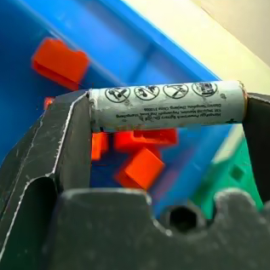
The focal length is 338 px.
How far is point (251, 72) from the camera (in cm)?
26.2
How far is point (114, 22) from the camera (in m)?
0.18
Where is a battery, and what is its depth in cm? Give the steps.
Pixel: (168, 105)
Endpoints: (167, 84), (170, 127)
Span in pixels = √((170 − 167)² + (127 − 84)²) = 43 px
Physical span ≈ 1.4 cm
Depth = focal length × physical span ÷ span in pixels = 338 × 1.4 ÷ 43 = 11.0 cm
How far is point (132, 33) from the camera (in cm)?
18.2
